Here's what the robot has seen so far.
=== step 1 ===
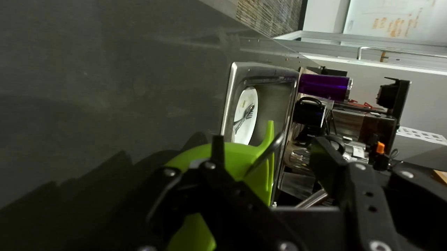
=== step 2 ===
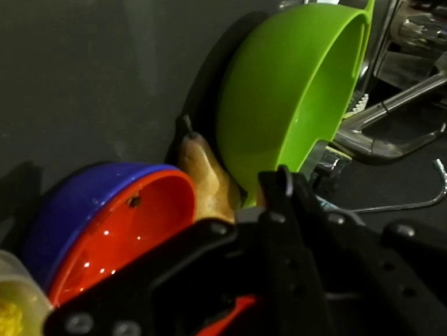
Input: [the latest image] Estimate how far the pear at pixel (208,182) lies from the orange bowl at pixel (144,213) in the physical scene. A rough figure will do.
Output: 2 in
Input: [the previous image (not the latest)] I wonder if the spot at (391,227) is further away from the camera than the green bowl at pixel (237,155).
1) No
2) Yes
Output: 1
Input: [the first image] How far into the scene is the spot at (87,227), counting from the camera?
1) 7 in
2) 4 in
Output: 1
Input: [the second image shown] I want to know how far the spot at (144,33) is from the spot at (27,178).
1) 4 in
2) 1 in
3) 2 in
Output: 1
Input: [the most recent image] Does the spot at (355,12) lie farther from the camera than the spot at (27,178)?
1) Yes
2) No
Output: 1
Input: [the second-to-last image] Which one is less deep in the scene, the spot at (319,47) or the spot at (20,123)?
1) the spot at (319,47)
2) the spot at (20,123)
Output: 2
